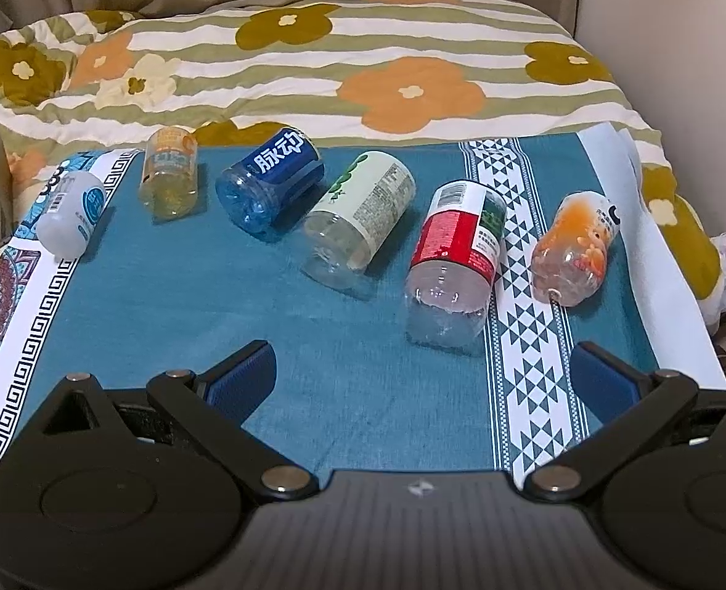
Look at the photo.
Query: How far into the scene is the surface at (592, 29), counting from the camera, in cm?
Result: approximately 106.2 centimeters
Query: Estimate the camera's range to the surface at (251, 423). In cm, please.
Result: approximately 30.8 centimeters
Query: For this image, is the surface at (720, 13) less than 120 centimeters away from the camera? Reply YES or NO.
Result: YES
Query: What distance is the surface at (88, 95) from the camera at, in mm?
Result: approximately 934 millimeters
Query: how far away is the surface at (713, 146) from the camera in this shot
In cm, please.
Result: approximately 68.1 centimeters
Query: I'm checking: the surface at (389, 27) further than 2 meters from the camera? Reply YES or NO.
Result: NO
